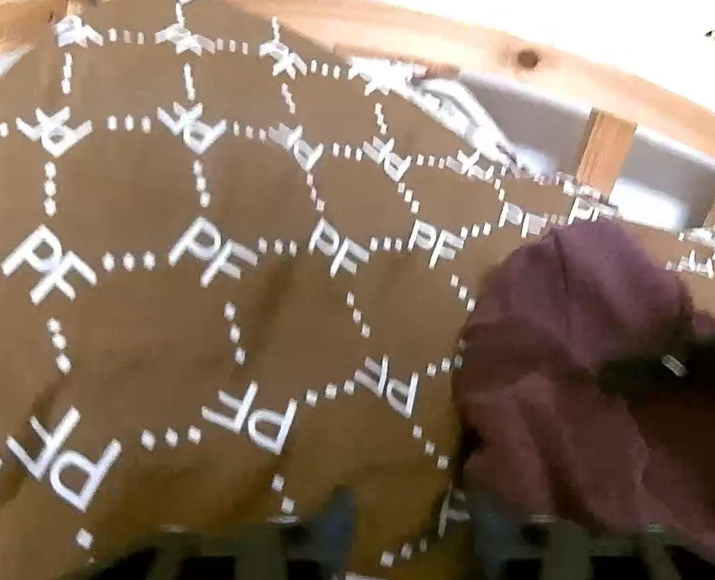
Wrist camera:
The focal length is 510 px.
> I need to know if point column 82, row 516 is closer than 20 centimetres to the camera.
Yep.
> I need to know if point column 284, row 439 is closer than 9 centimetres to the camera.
Nope.
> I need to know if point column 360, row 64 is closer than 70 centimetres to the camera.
Yep.
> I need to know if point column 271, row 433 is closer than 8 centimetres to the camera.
Nope.
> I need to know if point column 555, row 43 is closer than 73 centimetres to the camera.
Yep.
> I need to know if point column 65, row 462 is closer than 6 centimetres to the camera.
Nope.
